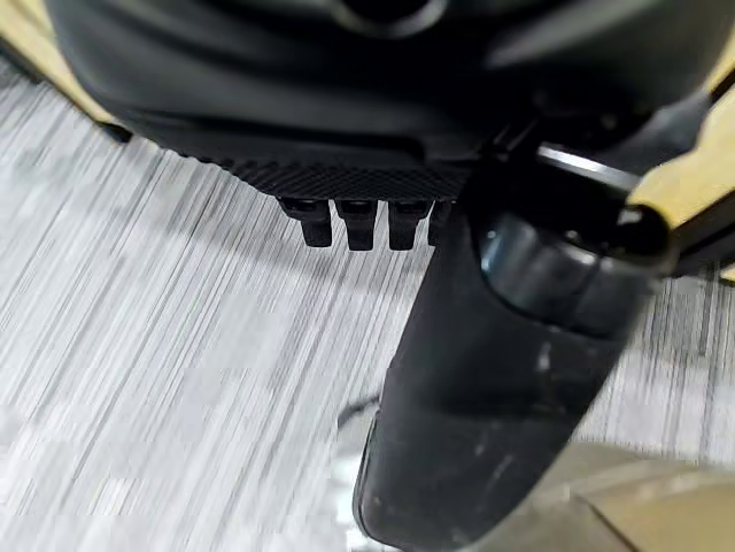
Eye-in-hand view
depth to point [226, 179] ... 74 cm
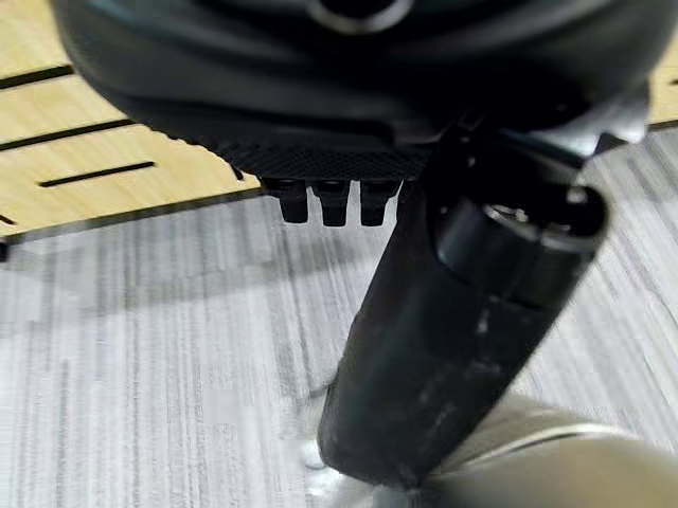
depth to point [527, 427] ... 12 cm
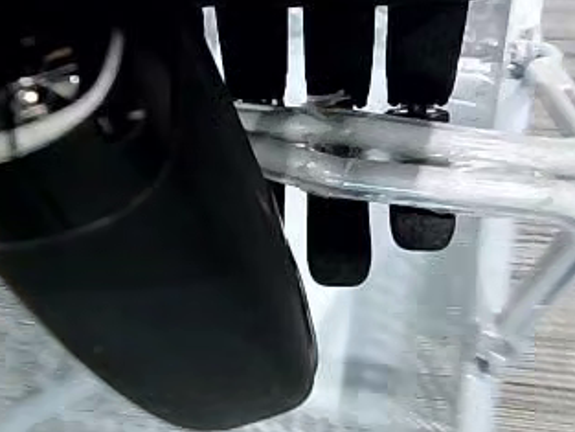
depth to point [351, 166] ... 10 cm
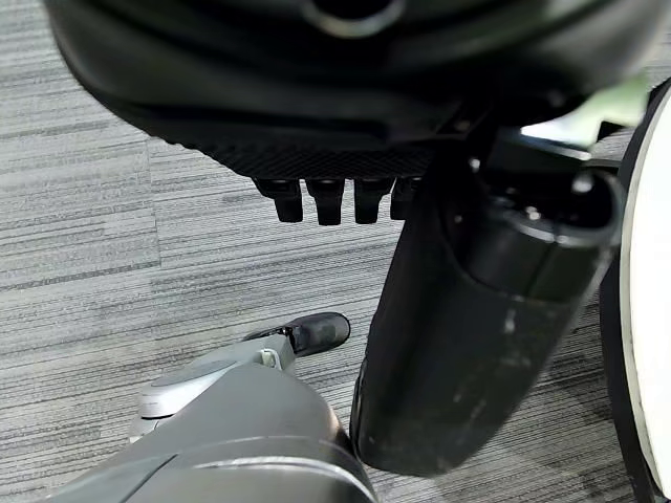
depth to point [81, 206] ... 59 cm
